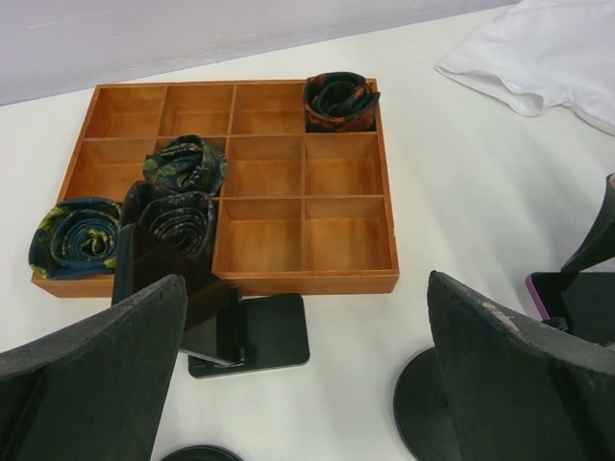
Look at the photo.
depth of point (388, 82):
56.8 cm
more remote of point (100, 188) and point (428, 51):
point (428, 51)
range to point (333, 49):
60.2 cm
